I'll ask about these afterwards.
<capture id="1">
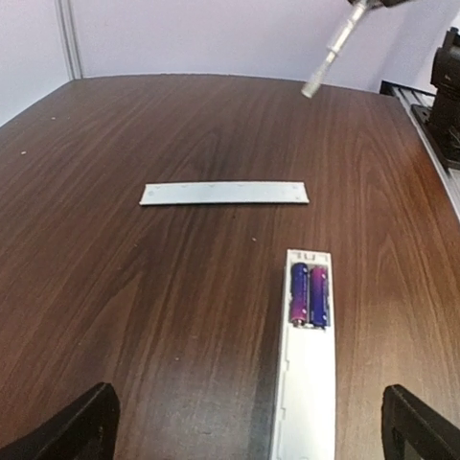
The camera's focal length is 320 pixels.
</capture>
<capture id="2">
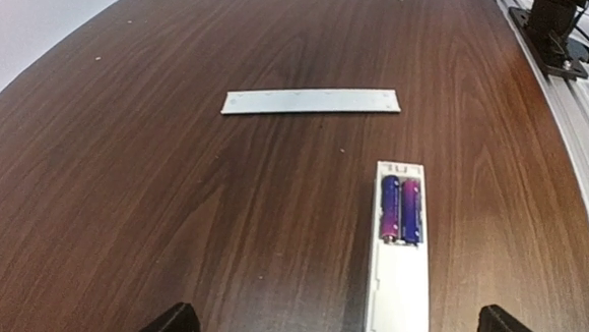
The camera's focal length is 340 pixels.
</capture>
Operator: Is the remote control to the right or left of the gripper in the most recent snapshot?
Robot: right
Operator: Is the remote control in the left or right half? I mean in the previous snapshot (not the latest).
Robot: right
